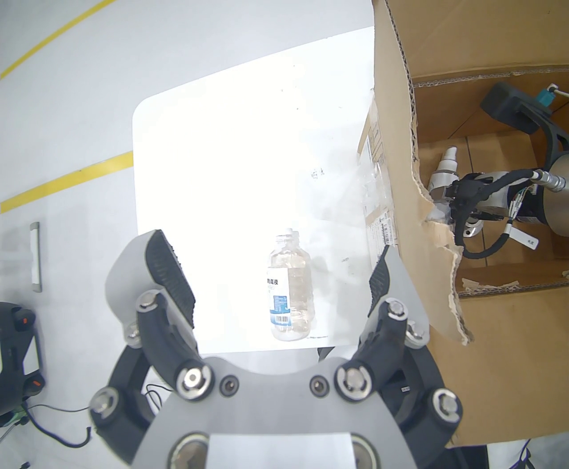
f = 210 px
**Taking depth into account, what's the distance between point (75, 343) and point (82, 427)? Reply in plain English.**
Straight line: 53.4 centimeters.

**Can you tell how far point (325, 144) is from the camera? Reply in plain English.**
Its depth is about 39.9 centimeters.

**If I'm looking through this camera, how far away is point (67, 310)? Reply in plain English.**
Depth: 125.0 centimeters.

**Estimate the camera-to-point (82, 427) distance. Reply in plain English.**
Around 116.8 centimeters.

